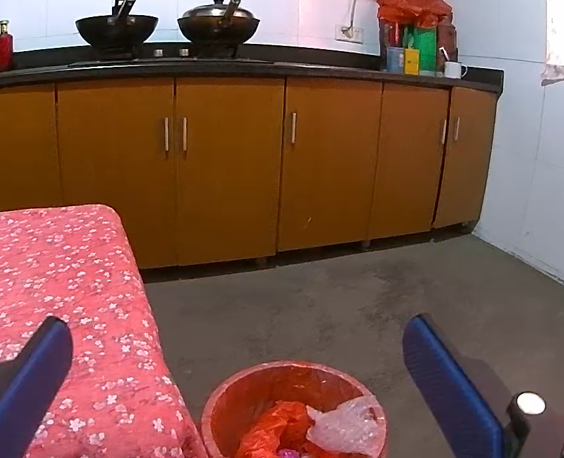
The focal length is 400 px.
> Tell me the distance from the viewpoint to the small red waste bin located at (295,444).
approximately 24.6 in
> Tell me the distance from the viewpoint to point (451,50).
approximately 73.0 in
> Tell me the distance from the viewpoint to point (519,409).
approximately 2.9 in
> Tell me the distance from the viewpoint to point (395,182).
approximately 65.3 in
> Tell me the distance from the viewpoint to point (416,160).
approximately 65.4 in
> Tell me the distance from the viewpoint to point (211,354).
approximately 43.2 in
